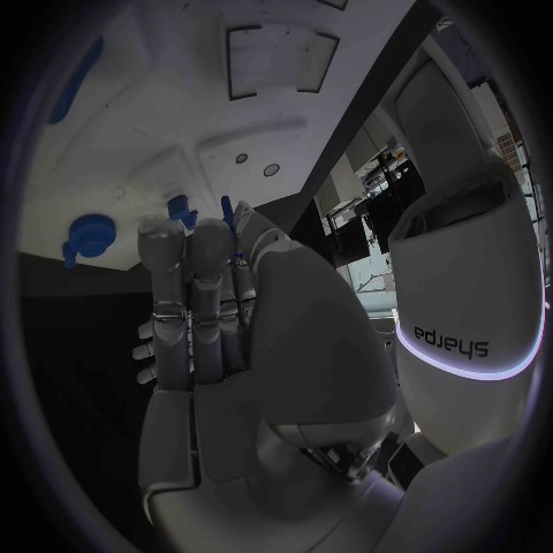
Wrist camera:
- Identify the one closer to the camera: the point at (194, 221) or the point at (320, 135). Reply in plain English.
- The point at (320, 135) sits closer.
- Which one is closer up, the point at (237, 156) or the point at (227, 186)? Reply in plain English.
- Going with the point at (237, 156).
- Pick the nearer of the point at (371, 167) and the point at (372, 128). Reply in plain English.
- Closer: the point at (372, 128)
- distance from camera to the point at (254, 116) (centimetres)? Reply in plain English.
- The camera is 10.8 centimeters from the point at (254, 116).
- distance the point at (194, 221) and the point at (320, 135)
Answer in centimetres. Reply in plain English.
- Best guess: 18.7 centimeters.
